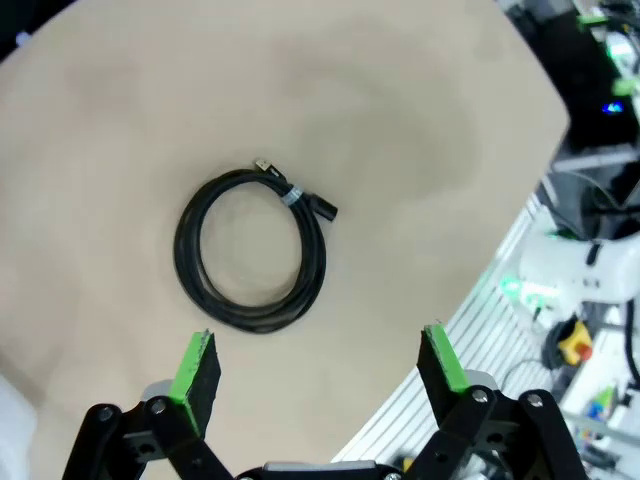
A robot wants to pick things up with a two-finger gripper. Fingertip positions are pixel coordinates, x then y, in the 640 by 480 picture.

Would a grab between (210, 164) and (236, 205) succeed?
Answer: Yes

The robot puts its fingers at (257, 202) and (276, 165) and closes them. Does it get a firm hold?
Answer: Yes

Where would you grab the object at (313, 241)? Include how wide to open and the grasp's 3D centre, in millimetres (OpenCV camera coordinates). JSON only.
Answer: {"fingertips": [[247, 342], [248, 293]], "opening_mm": 50, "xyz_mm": [-71, 70, 347]}

